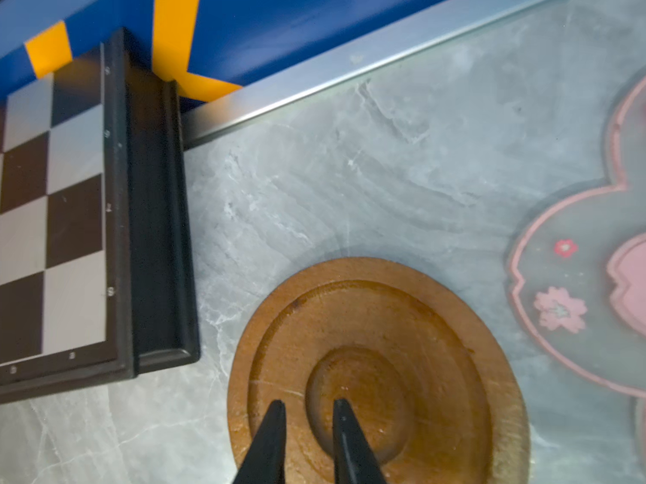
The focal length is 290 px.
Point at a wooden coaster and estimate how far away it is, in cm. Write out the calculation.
Pixel: (359, 331)
Edges: (229, 386), (517, 386)
Apparent size = 517 − 229 = 288 px
Physical size ≈ 10.7 cm
Depth = focal length × physical size / apparent size = 290 × 10.7 / 288 = 10.8 cm
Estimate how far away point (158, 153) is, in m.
0.16
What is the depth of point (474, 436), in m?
0.10
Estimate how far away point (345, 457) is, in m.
0.07
